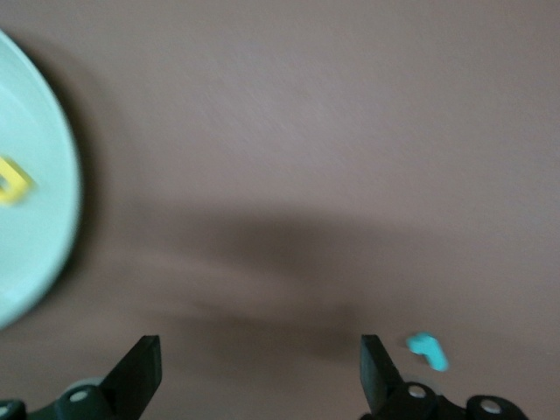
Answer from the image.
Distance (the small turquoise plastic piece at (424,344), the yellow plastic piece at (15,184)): 11 inches.
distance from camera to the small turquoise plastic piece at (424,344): 9 inches.
